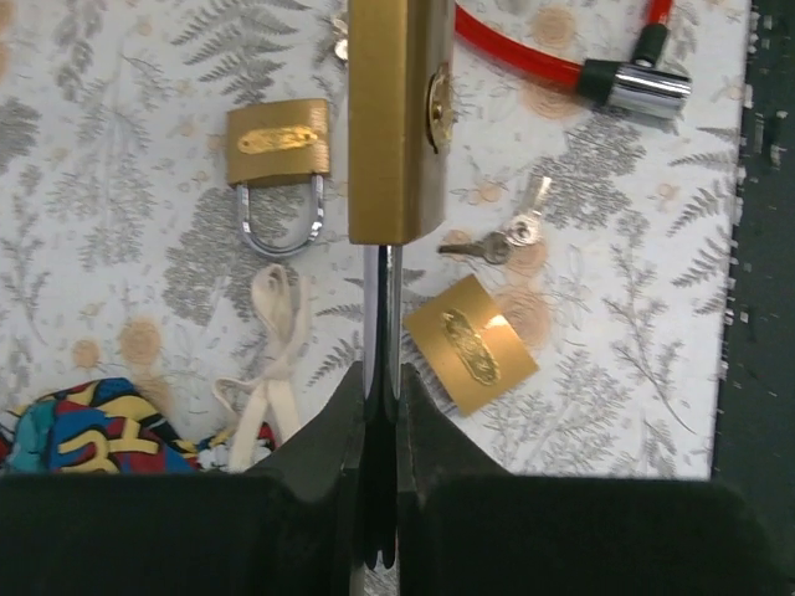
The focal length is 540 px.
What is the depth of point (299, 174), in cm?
32.9
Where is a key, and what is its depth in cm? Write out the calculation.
Position in the image: (492, 247)
Edge pixels: (439, 247), (512, 247)
Size in pixels = 512 - 439 = 73 px
Actual size ≈ 4.4 cm
Distance from the camera = focal length * actual size / size in pixels = 540 * 4.4 / 73 = 32.5 cm
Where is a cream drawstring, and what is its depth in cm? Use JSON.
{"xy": [288, 322], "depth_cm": 32.5}
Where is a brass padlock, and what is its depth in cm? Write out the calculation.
Position in the image: (277, 130)
Edge pixels: (228, 180), (324, 177)
Size in pixels = sqrt((324 - 228)^2 + (180 - 177)^2) = 96 px
Actual size ≈ 6.0 cm
Distance from the camera = focal length * actual size / size in pixels = 540 * 6.0 / 96 = 33.8 cm
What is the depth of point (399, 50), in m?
0.076
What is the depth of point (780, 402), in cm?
28.8
